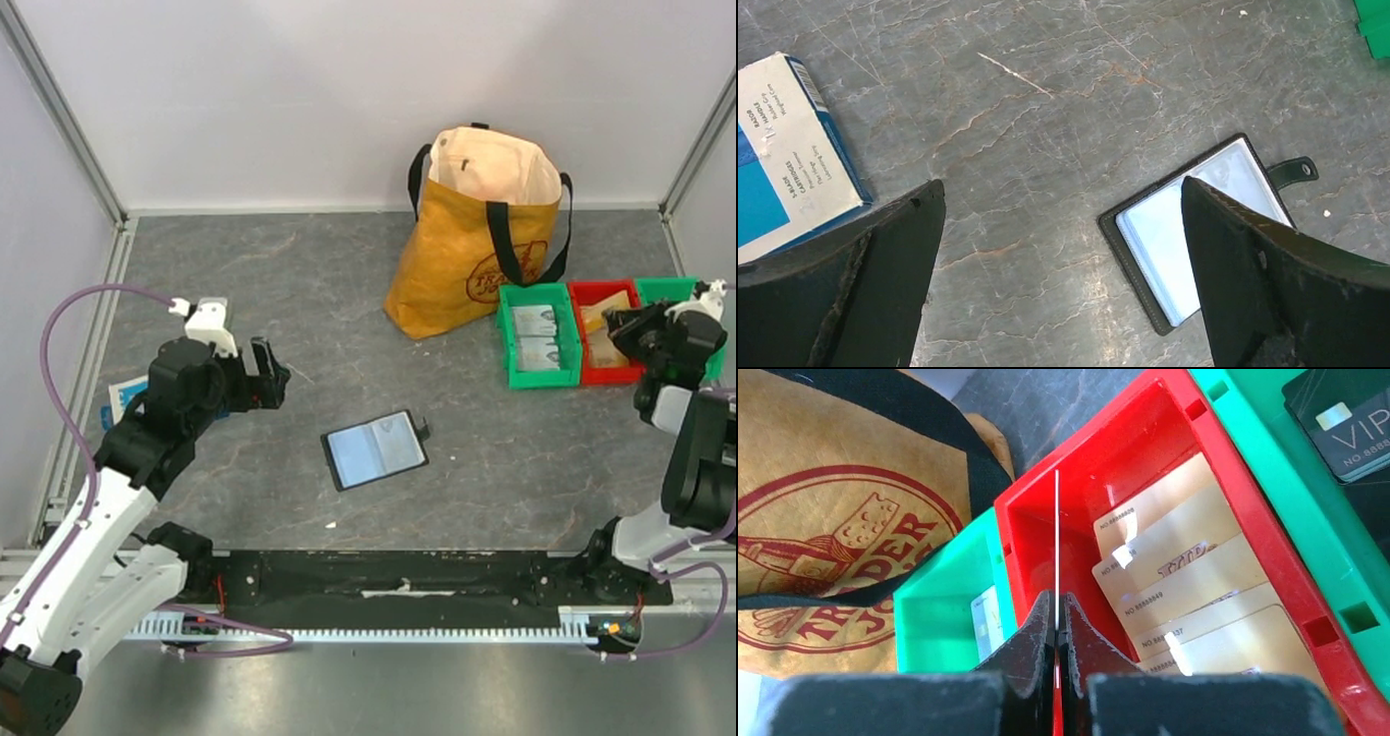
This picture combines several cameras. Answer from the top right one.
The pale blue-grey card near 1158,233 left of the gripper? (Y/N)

N

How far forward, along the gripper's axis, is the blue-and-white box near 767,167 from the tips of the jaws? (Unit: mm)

72 mm

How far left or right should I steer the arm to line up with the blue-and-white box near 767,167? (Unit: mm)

181 mm to the left

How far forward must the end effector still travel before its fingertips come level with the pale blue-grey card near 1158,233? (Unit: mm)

78 mm

